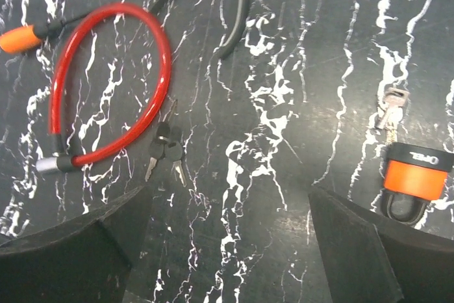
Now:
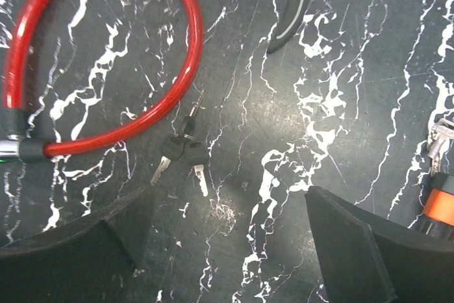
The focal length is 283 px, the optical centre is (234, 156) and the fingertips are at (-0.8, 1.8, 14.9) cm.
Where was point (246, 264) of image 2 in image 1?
[223, 245]
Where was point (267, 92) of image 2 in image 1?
[224, 92]
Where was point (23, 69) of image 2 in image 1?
[61, 106]
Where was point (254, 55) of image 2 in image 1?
[211, 64]
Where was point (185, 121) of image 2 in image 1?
[163, 127]
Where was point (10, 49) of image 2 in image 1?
[51, 94]
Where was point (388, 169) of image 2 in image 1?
[343, 145]
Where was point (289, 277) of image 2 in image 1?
[261, 257]
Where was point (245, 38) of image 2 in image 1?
[202, 51]
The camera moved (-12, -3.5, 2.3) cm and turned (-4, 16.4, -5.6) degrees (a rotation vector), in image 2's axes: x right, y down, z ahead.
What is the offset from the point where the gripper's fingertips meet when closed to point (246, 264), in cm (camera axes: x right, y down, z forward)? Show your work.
In image 1: (223, 245)
Lens distortion: small
Without the rotation = (223, 245) rotated by (4, -16.4, 5.6) degrees = (132, 222)
Shift in x = 132 - 246 = -114 px
Pixels from centre = 132 - 234 = -102 px
Depth = (focal length * move right - pixels from centre * move ahead) / shift = (283 * (-12) - (-102) * 2.3) / (-114) = (-3396 - (-234.6)) / (-114) = -3161.4 / (-114) = 27.7 cm
Right of the camera = (x - centre x) * depth / focal length = (246 - 234) * 27.7 / 283 = 1.2 cm
Down from the camera = (y - centre y) * depth / focal length = (264 - 156) * 27.7 / 283 = 10.6 cm
Offset = (right, down, depth) - fingertips = (1.2, 10.6, 27.7) - (-0.8, 1.8, 14.9) = (2.0, 8.8, 12.8) cm
Between the fingers? no
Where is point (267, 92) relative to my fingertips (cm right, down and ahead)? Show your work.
In image 1: (224, 92)
Lens distortion: small
Without the rotation = (224, 92) rotated by (4, -16.4, 5.6) degrees = (147, 62)
Shift in x = 147 - 267 = -120 px
Pixels from centre = 147 - 234 = -87 px
Depth = (focal length * move right - pixels from centre * move ahead) / shift = (283 * (-12) - (-87) * 2.3) / (-120) = (-3396 - (-200.1)) / (-120) = -3195.9 / (-120) = 26.6 cm
Right of the camera = (x - centre x) * depth / focal length = (267 - 234) * 26.6 / 283 = 3.1 cm
Down from the camera = (y - centre y) * depth / focal length = (92 - 156) * 26.6 / 283 = -6.0 cm
Offset = (right, down, depth) - fingertips = (3.1, -6.0, 26.6) - (-0.8, 1.8, 14.9) = (3.9, -7.8, 11.7) cm
Between the fingers? no
